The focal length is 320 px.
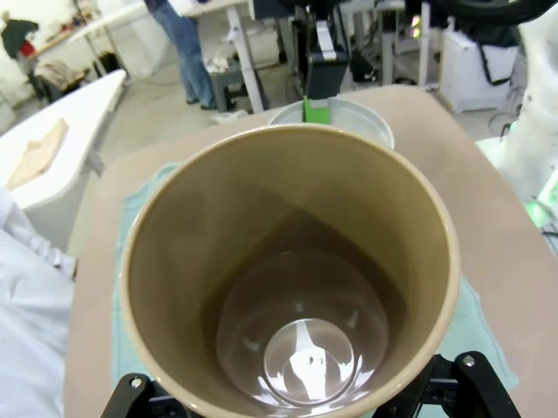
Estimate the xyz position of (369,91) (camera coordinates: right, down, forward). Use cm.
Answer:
(15.9, -21.8, 51.8)

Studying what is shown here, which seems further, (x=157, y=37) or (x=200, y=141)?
(x=157, y=37)

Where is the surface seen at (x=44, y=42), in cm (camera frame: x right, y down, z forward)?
(-303.2, -222.0, 281.8)

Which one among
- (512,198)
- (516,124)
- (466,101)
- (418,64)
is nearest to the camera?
(512,198)

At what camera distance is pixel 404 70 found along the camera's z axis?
2.231 meters

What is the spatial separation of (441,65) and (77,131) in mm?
2108

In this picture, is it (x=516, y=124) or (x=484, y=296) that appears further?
(x=516, y=124)

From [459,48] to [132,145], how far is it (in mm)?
2257

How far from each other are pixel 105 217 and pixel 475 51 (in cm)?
204.6

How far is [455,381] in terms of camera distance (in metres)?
0.081

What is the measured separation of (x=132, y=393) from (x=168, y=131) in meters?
2.228

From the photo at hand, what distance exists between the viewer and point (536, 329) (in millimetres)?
224

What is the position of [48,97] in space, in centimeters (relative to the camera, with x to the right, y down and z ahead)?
(-220.1, -111.0, 230.6)

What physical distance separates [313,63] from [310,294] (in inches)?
6.55

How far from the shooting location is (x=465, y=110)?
1877 mm

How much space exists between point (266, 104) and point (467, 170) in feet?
5.475

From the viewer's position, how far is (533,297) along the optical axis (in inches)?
9.68

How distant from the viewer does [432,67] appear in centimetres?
220.4

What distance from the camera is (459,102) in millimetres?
1819

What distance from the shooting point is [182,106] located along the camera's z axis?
2276 mm

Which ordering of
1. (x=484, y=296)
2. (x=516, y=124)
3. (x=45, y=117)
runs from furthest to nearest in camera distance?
1. (x=45, y=117)
2. (x=516, y=124)
3. (x=484, y=296)

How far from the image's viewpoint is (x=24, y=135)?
2.563 ft

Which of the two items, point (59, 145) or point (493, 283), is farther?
point (59, 145)
